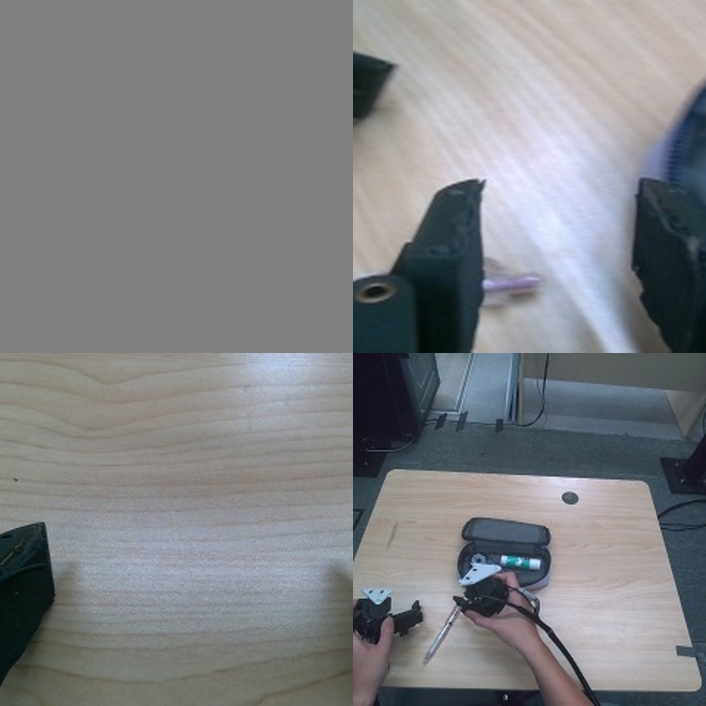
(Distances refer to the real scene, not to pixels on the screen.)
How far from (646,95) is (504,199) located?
74mm

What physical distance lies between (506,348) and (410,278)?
0.072 meters

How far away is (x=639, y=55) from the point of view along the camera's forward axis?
0.200 metres

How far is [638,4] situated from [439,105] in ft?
0.349

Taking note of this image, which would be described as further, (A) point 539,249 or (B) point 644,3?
(B) point 644,3

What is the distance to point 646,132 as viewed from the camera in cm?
17.7

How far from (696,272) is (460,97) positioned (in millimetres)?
136

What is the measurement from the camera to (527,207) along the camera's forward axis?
16.1 centimetres

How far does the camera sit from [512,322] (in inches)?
5.49

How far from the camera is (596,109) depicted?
0.602ft

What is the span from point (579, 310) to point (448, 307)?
7.6 cm

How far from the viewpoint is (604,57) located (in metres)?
0.199

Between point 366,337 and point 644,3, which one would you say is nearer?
point 366,337

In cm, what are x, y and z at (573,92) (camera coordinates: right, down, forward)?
(1.8, -3.4, 18.9)

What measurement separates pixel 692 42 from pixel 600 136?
0.224ft

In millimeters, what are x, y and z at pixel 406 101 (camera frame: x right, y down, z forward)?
(-51, -31, 188)

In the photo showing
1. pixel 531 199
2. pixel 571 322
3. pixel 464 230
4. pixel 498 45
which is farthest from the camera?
pixel 498 45

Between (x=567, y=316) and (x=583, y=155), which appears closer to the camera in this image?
(x=567, y=316)

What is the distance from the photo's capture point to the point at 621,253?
15.1cm

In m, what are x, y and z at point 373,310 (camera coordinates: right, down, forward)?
(-0.023, 0.020, 0.065)

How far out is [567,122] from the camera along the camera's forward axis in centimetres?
18.0

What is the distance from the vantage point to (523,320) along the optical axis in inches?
5.50

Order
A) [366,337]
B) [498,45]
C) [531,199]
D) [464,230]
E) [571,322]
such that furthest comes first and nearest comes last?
[498,45] > [531,199] > [571,322] > [464,230] > [366,337]
